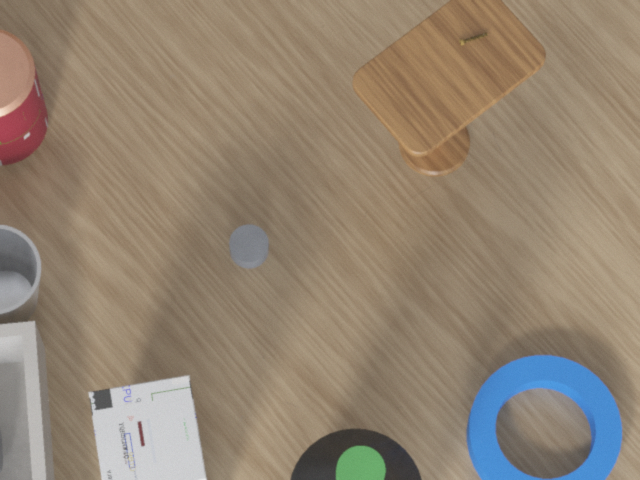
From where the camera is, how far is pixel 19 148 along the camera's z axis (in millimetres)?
1685

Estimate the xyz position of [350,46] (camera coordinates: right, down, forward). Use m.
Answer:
(0.025, -0.156, 1.751)

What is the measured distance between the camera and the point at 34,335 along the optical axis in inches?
62.73

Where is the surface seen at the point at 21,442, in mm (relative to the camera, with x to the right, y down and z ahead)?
(-226, 153, 1642)

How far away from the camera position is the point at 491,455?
1.625m

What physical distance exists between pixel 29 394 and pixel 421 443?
0.987 ft

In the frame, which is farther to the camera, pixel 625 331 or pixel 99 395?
pixel 625 331

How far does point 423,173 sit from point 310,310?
0.143 meters

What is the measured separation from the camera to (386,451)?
1383 mm

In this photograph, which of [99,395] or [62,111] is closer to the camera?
[99,395]

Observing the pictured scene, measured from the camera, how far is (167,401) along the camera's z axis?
146.2 centimetres

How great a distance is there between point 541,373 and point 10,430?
40.5 centimetres

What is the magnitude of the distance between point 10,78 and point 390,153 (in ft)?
1.018

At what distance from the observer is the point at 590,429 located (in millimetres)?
1657

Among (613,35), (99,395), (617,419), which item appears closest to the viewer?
(99,395)

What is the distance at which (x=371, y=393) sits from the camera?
1.663 meters

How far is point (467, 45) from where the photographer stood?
5.185 feet
